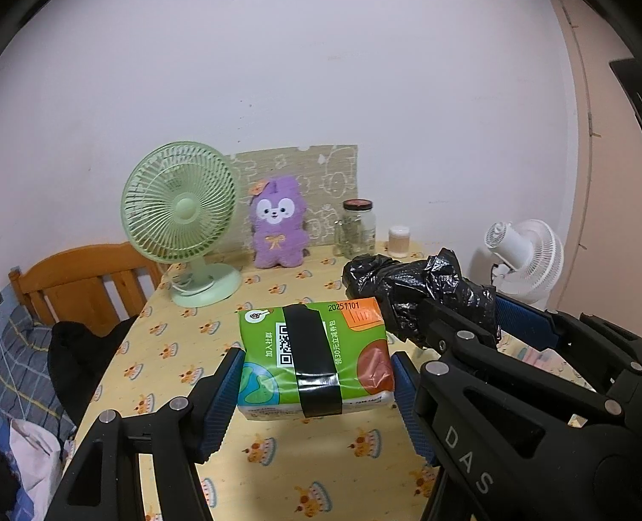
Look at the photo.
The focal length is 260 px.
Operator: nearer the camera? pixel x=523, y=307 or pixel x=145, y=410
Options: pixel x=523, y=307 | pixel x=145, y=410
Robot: pixel x=523, y=307
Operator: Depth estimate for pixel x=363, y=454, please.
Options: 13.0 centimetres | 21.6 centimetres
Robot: 21.6 centimetres
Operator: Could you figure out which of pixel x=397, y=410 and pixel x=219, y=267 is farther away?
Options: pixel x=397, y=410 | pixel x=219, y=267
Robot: pixel x=219, y=267
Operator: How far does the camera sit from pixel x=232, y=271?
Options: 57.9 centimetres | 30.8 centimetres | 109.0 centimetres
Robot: 57.9 centimetres
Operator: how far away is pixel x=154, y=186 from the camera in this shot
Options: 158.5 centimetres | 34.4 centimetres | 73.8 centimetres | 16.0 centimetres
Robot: 34.4 centimetres
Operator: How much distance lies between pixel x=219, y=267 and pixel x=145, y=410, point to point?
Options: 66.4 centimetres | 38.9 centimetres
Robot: 38.9 centimetres
